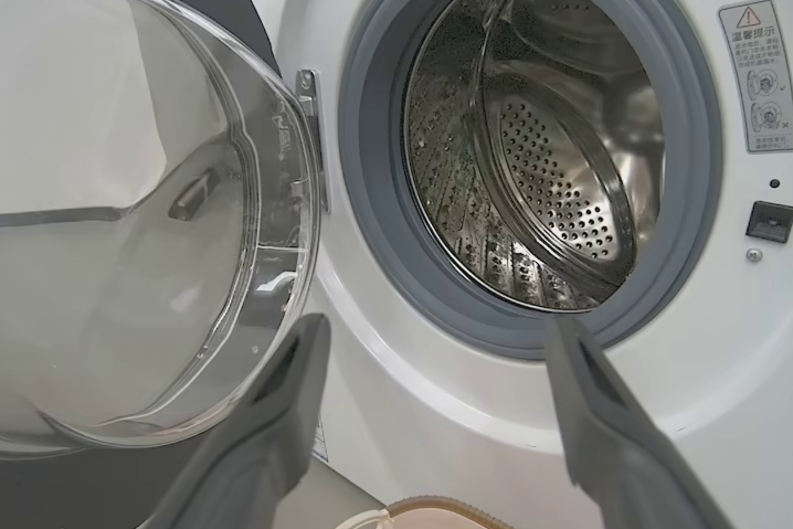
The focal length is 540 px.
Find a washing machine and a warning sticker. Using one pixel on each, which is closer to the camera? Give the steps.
Washing machine: at (628, 86), depth ≈ 65.6 cm
Warning sticker: at (747, 20), depth ≈ 29.1 cm
Comparison: 29.1 < 65.6
Closer: warning sticker
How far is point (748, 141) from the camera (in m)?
0.311
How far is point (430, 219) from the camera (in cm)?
59.7
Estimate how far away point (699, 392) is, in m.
0.372
